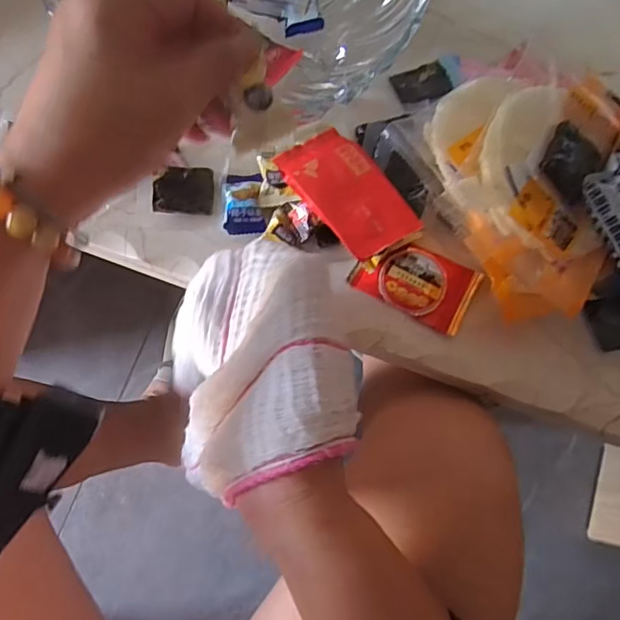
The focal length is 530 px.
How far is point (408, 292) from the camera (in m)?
0.354
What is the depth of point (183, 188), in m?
0.366
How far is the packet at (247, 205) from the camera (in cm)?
37.1
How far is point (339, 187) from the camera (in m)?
0.350
